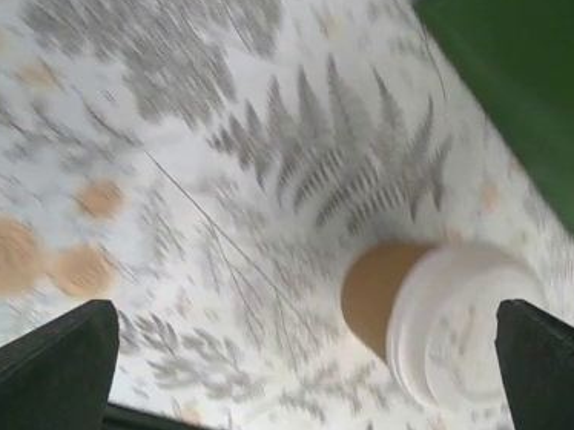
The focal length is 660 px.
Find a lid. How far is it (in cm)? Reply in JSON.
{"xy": [467, 277], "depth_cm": 31.4}
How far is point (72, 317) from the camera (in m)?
0.13
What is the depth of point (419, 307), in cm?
30.7
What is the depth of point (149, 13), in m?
0.34
